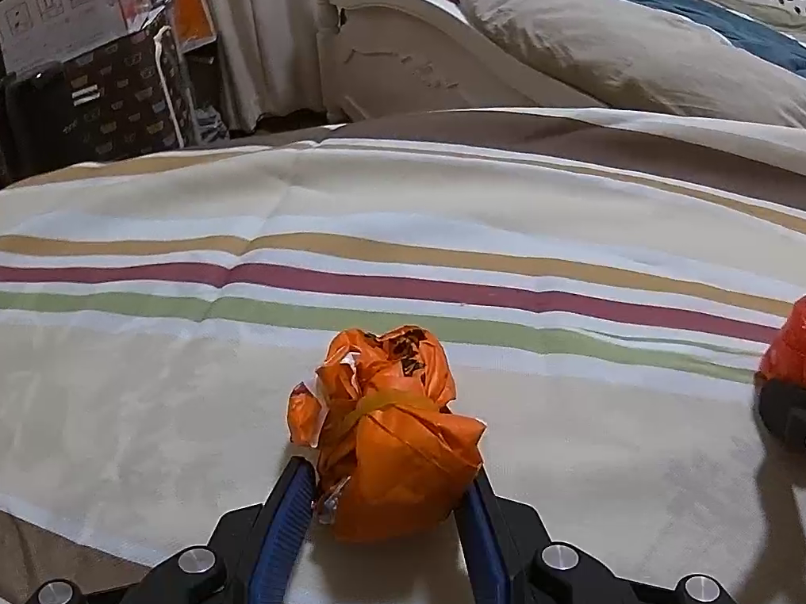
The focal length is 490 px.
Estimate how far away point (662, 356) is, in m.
0.16
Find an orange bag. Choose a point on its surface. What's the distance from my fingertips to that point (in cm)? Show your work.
Where the fingertips would meet: at (376, 474), depth ≈ 13.1 cm
Orange bag: at (398, 460), depth ≈ 9.4 cm
Forward = object depth - fingertip depth = 9.4 - 13.1 = -3.7 cm
Right of the fingertips ≈ 0.4 cm
Down from the fingertips ≈ -1.3 cm
Straight-line distance = √(forward² + right² + down²) = √((-3.7)² + 0.4² + (-1.3)²) = 3.9 cm
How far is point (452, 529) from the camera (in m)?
0.12
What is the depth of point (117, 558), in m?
0.12
